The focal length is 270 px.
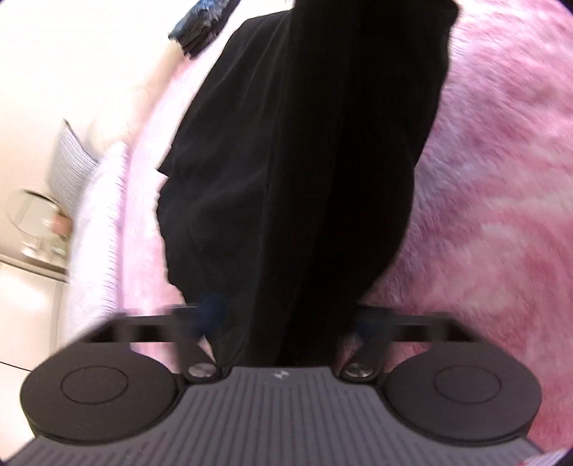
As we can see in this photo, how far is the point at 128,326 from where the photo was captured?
3.14 inches

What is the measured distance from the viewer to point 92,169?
3.189ft

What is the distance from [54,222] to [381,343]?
6.462 feet

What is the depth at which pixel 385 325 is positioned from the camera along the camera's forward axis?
0.278 ft

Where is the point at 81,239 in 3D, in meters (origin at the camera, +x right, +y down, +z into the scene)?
(-0.623, 0.028, 0.664)

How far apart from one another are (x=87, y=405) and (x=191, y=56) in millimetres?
1004

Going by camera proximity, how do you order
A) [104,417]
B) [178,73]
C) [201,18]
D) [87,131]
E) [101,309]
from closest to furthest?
[104,417], [101,309], [201,18], [178,73], [87,131]

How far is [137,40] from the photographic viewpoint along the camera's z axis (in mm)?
833

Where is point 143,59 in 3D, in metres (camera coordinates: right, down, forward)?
(-0.611, -0.758, 0.887)

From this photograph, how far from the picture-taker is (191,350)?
0.233 ft

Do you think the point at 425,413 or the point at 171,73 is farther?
the point at 171,73

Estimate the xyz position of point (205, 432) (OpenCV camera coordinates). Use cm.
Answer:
(-1.5, 4.1, 4.1)

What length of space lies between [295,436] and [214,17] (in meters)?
0.94

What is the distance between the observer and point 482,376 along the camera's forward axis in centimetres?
4.7

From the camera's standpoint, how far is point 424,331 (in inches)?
3.08

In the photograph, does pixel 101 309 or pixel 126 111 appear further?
pixel 126 111

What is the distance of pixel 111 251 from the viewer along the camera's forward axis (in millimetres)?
659

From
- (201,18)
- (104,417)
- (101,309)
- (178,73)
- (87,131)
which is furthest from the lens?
(87,131)

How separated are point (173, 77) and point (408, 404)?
1175mm

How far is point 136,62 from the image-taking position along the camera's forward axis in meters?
0.89

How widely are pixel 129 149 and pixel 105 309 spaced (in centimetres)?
89.0

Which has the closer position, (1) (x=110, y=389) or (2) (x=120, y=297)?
(1) (x=110, y=389)
